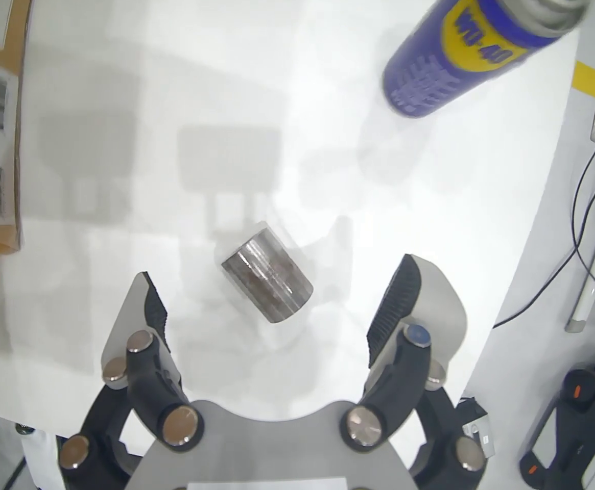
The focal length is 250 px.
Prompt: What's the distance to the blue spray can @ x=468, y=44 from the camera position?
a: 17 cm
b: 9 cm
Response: b

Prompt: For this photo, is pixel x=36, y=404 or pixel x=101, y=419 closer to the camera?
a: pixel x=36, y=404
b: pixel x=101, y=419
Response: b

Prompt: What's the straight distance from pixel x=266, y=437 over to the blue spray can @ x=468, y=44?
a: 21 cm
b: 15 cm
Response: b

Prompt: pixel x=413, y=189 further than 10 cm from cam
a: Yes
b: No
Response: a

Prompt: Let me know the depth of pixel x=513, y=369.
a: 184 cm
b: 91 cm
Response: b

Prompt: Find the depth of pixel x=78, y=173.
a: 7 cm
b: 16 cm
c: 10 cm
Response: b

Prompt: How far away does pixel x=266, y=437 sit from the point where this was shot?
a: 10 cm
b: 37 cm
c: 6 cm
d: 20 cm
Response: c

